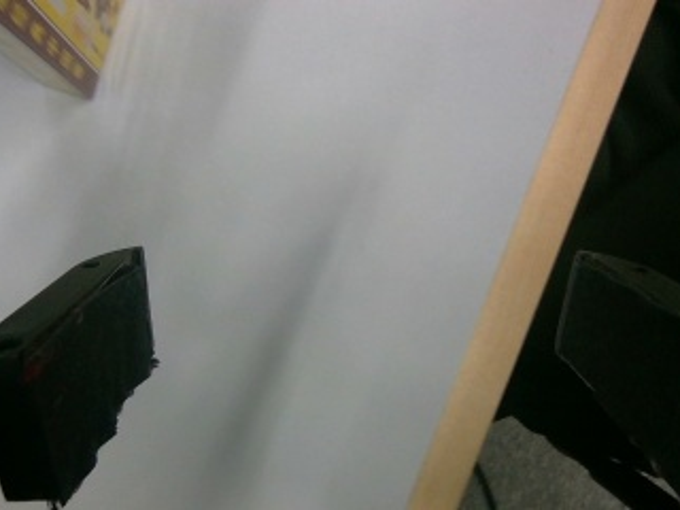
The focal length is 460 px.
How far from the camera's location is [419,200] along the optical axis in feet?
0.705

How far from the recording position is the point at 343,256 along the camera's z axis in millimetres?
210

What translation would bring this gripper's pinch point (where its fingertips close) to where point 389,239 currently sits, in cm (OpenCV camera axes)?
(2.0, -1.5, 9.9)

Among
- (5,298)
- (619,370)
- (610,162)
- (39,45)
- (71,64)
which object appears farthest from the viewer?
(610,162)

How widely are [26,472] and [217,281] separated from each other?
14.2 centimetres

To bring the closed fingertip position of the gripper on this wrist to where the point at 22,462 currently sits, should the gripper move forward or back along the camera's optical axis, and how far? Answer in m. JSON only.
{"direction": "back", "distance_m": 0.052}

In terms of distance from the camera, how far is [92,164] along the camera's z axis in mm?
195

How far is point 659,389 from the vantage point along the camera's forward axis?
0.244 ft

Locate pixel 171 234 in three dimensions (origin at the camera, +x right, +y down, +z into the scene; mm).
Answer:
(-75, -9, 200)

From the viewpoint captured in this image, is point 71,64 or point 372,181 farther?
point 372,181

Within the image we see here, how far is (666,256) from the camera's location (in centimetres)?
23.7

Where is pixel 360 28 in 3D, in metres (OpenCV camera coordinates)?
(0.009, -0.103, 0.211)

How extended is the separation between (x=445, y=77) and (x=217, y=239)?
0.420 ft

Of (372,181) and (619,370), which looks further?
(372,181)

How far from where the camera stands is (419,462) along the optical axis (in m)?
0.215

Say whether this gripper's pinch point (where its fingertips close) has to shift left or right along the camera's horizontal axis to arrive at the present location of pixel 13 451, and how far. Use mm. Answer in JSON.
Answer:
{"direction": "left", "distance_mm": 48}

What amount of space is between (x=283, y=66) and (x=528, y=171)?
123 mm

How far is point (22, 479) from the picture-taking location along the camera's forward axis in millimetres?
63

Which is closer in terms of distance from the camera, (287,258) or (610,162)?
(287,258)

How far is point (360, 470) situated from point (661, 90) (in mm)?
258

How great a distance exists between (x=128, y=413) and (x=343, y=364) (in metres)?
0.097

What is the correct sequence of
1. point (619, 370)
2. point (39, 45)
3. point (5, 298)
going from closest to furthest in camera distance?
point (619, 370), point (39, 45), point (5, 298)

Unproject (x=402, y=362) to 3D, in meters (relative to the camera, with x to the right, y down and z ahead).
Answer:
(0.028, 0.049, 0.214)

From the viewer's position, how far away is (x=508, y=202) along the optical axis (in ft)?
0.723

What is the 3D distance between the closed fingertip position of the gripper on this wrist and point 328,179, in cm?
10.4

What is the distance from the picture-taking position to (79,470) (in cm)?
6.9

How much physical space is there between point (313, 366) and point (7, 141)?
6.56 inches
